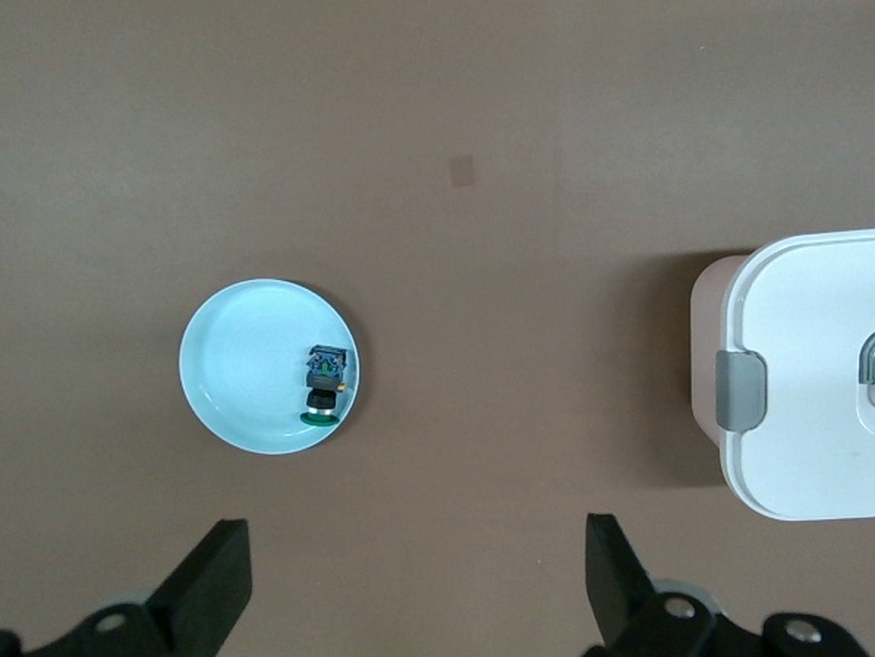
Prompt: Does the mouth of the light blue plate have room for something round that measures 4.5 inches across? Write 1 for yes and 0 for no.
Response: 1

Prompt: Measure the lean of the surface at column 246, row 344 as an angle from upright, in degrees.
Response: around 90 deg

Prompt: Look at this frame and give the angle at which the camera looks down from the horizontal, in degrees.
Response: around 80 deg

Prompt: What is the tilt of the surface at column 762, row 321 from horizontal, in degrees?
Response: around 1 deg

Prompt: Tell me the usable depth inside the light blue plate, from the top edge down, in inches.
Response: around 0.6 inches

